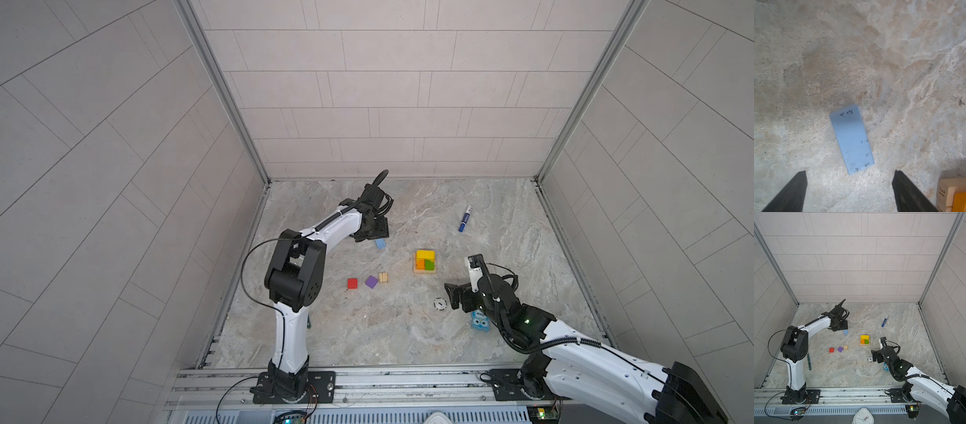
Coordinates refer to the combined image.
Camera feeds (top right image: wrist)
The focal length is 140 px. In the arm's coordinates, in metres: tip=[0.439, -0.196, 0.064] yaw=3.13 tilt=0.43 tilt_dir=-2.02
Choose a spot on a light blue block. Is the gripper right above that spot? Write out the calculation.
Light blue block: pixel (852, 139)
Spot straight below the gripper: (841, 152)
Offset right in the picture: about 0.011 m
Offset up in the picture: about 0.012 m
Picture right, in the arm's axes = (cos(yaw), sin(yaw)) = (cos(3.13), sin(3.13)) = (-1.000, 0.012)
Picture up, in the arm's axes = (-sin(yaw), cos(yaw)) = (-0.012, -1.000)
Move = offset right * picture right + offset up * picture up = 0.011 * (-1.000, 0.012) + 0.012 * (-0.012, -1.000) = (-0.011, -0.012) m
Target = tip + move = (0.439, -0.196) + (-0.011, -0.012) = (0.428, -0.208) m
Distance to move = sqrt((-0.011)^2 + (-0.012)^2) = 0.016 m
Lined up (within 0.02 m)? 0.016 < 0.02, so yes
